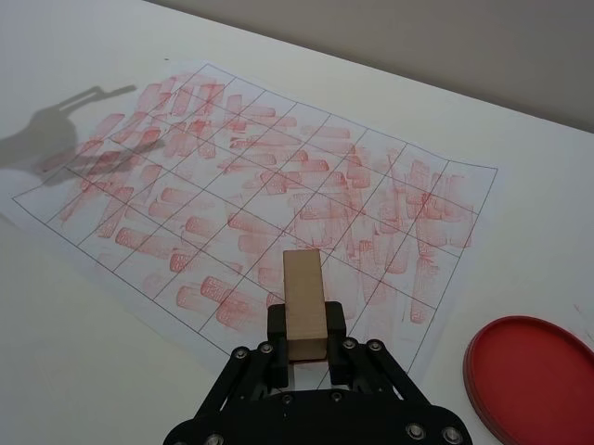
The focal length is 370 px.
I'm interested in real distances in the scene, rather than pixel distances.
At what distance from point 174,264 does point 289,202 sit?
7.9 cm

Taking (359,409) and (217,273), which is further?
(217,273)

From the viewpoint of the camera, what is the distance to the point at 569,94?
0.882ft

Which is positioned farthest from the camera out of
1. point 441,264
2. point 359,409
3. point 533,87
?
point 533,87

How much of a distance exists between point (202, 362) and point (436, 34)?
0.968ft

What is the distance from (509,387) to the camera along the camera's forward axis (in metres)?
0.160

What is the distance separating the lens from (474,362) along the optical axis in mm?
167

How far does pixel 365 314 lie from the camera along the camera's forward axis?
18.7cm

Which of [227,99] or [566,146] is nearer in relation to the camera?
[566,146]

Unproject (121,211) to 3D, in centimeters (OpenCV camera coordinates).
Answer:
(-11.5, -0.7, 23.8)

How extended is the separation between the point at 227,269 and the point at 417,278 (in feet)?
0.345

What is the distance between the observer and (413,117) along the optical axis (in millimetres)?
271

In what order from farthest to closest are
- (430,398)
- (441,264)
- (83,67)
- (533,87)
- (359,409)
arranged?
(83,67)
(533,87)
(441,264)
(430,398)
(359,409)

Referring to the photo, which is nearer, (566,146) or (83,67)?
(566,146)

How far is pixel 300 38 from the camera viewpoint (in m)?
0.368

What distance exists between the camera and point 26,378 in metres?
0.174

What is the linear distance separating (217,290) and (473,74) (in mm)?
265

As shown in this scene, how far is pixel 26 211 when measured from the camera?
9.44 inches

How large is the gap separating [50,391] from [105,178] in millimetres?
142

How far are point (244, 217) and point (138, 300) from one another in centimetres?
7.7

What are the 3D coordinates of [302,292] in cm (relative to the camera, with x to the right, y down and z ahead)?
(0.2, 3.2, 16.5)

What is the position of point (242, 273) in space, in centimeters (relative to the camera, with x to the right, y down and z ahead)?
(-3.1, 2.9, 20.6)

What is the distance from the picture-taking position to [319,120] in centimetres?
27.6
